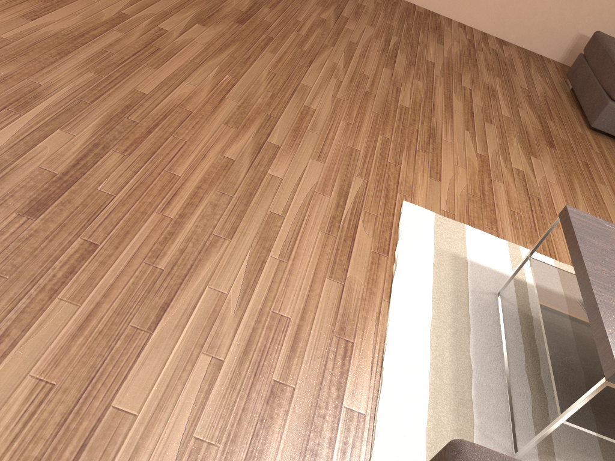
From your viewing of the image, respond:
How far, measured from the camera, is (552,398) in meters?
2.13

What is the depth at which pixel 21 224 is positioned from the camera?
1.97 meters

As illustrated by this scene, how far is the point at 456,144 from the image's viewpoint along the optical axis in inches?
142

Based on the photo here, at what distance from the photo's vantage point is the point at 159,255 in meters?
2.06

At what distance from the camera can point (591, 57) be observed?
200 inches

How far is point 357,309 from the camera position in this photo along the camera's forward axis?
217 cm

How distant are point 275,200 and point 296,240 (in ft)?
0.89

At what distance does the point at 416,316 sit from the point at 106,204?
4.47 feet

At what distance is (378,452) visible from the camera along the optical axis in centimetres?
171

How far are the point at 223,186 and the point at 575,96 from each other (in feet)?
14.0

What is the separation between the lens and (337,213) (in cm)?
262

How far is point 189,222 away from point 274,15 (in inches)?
109

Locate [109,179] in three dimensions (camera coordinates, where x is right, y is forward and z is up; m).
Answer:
(-0.85, 2.30, 0.22)

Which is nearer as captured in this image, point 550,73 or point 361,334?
point 361,334

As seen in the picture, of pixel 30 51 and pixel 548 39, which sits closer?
pixel 30 51

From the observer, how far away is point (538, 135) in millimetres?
4188

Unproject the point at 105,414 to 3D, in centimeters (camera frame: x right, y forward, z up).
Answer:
(-59, 154, -53)

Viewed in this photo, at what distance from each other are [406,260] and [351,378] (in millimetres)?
761

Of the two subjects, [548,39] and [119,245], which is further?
[548,39]

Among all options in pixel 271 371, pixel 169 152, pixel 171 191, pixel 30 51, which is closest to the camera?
pixel 271 371

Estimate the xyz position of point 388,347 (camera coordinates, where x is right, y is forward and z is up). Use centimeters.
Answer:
(31, 206, -45)

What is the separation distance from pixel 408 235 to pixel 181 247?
1135mm

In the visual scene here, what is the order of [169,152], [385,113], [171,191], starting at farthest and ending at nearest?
1. [385,113]
2. [169,152]
3. [171,191]
